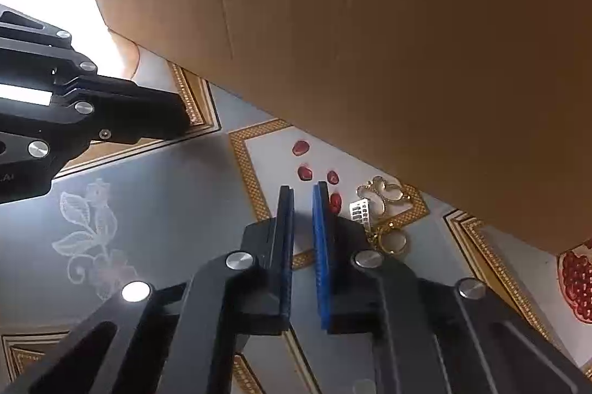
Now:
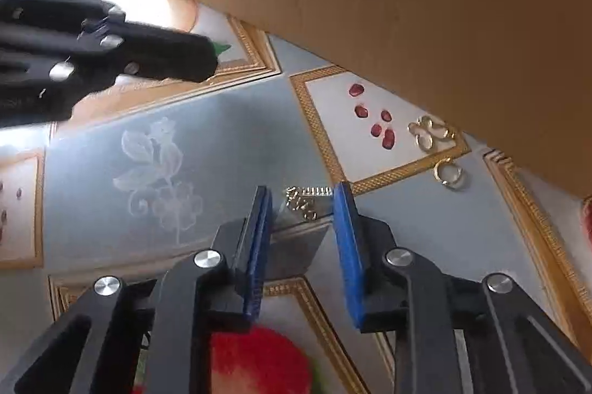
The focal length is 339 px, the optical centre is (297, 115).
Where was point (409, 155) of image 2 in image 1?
hidden
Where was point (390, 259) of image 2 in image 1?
on the gripper
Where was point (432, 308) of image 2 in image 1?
on the gripper
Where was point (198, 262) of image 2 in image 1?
on the gripper
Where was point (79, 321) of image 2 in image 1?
on the gripper
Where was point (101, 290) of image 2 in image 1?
on the gripper
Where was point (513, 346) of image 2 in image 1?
on the gripper
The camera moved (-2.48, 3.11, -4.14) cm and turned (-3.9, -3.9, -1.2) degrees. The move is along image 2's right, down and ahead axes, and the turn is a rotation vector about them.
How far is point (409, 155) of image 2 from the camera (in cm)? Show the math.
In image 1: hidden, so can't triangulate
Depth by eye ≈ 13.1 cm
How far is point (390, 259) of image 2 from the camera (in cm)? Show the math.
In image 1: it moves with the camera, so can't triangulate
Depth by eye ≈ 7.2 cm
